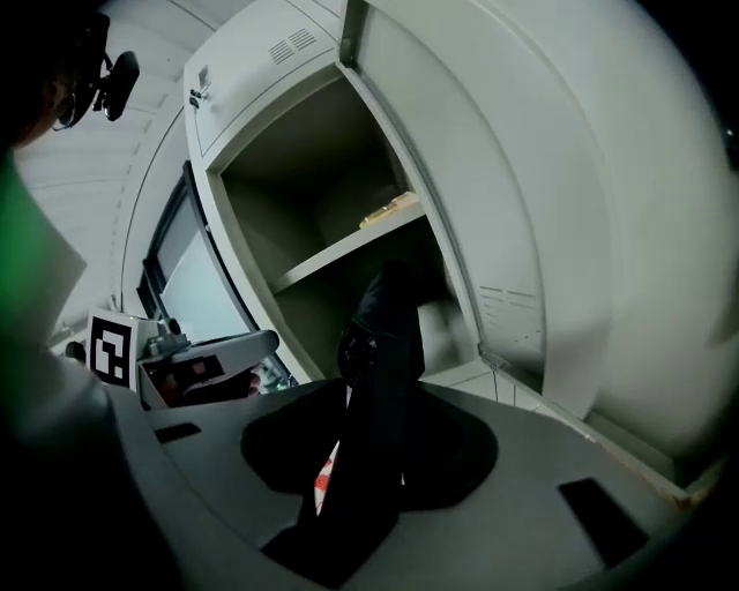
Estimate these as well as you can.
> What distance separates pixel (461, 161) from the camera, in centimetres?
10.4
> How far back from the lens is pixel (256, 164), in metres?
0.243
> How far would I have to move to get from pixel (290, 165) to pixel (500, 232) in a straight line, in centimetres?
42.0
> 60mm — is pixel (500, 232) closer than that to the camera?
no
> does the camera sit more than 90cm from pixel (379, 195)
no
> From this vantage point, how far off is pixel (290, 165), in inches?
12.4
